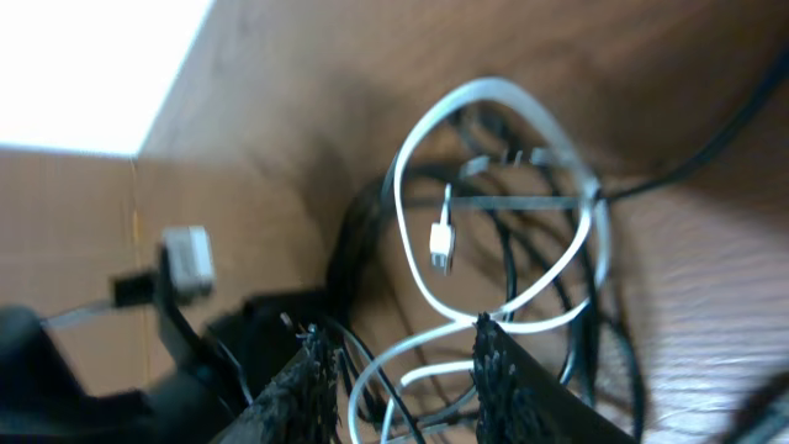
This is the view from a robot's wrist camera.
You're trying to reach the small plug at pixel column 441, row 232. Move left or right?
Easy: right.

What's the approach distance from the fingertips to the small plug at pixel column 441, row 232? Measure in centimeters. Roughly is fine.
Approximately 14 centimeters.

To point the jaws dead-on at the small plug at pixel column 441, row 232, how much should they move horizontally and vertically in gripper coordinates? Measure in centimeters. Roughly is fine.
Move 3 centimeters to the right and 3 centimeters down.

